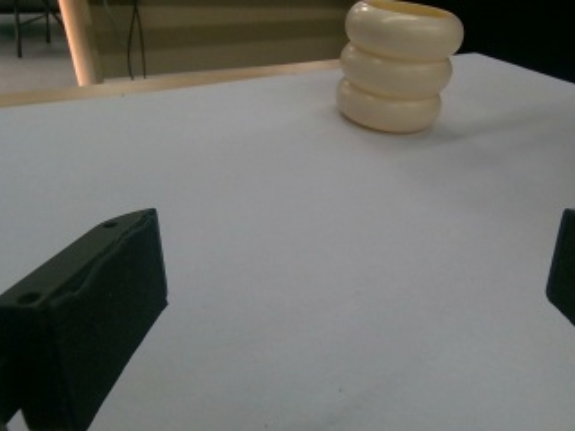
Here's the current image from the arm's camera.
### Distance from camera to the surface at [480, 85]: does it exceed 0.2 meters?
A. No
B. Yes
B. Yes

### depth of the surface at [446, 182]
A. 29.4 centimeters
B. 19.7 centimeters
A. 29.4 centimeters

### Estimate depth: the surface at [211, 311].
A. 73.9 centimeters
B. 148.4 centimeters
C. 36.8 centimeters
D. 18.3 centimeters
D. 18.3 centimeters

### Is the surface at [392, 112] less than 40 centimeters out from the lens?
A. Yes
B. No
A. Yes

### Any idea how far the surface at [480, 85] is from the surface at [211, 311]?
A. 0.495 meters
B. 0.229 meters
A. 0.495 meters

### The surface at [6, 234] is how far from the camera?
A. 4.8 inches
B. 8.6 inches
B. 8.6 inches

